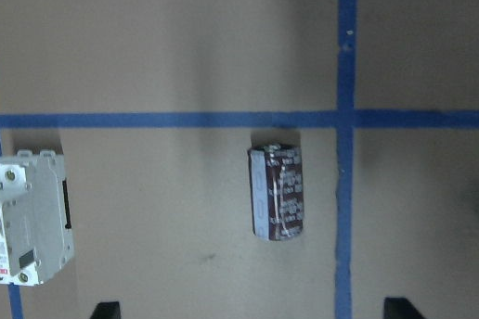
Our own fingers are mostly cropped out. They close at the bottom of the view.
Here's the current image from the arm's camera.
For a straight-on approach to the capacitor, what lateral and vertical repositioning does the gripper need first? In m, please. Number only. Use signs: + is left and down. (-0.022, -0.028)
